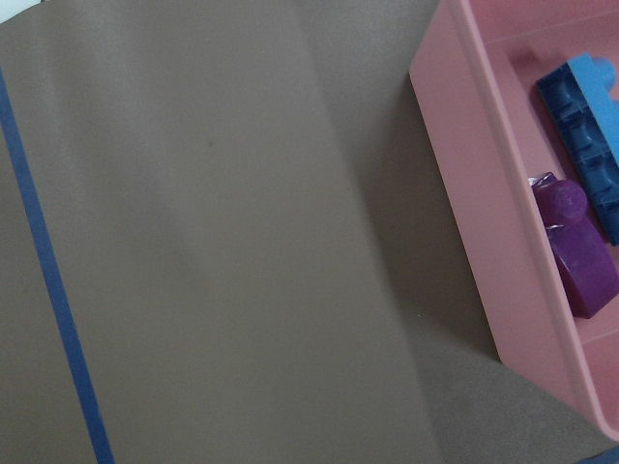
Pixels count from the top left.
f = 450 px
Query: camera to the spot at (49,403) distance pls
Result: Close to 11.0 inches.
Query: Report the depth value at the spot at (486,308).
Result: Roughly 11.9 inches.
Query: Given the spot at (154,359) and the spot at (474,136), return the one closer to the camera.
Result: The spot at (474,136) is nearer the lens.
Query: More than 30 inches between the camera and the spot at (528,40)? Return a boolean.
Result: false
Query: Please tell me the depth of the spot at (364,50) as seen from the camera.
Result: I'd estimate 12.3 inches.
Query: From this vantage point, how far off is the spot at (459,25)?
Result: Its depth is about 8.6 inches.
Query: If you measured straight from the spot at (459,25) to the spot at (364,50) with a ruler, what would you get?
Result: They're about 4.2 inches apart.
